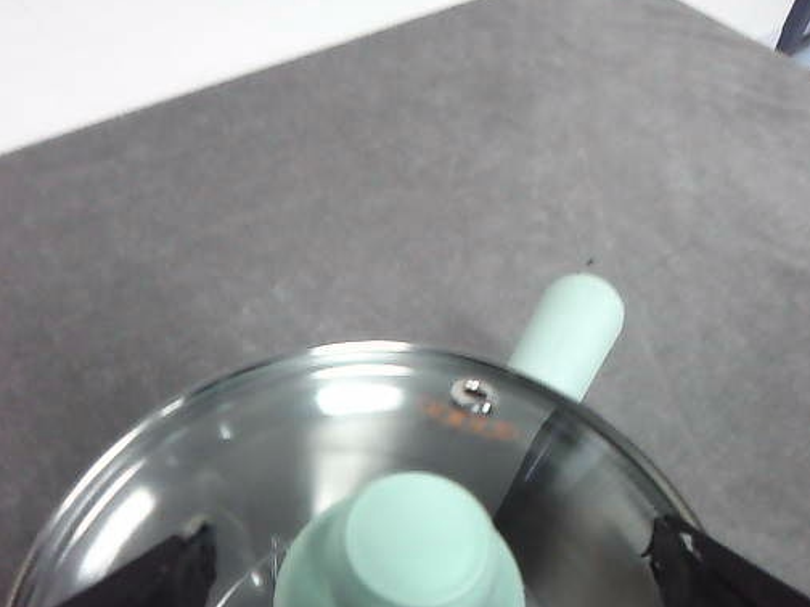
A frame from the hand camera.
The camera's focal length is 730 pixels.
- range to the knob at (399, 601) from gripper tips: 1.2 cm
